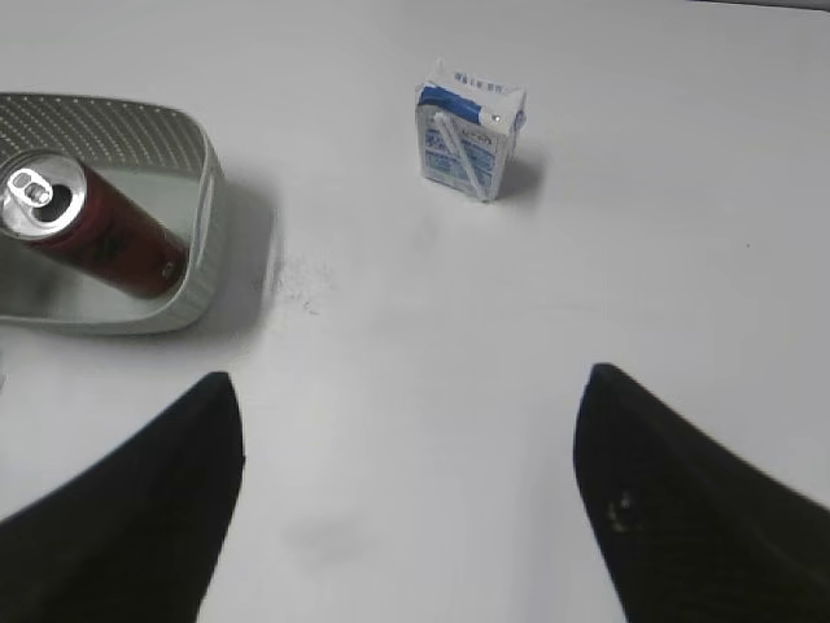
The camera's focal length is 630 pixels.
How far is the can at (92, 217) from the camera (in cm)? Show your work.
Real size ≈ 5.2 cm
Edge pixels: (69, 265), (109, 185)
Size in pixels = √((109 - 69)² + (265 - 185)²) = 89 px
Depth = focal length · real size / size in pixels = 630 · 5.2 / 89 = 36.8 cm
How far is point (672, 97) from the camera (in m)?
0.52
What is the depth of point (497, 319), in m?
0.48
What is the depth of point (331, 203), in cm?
50.8
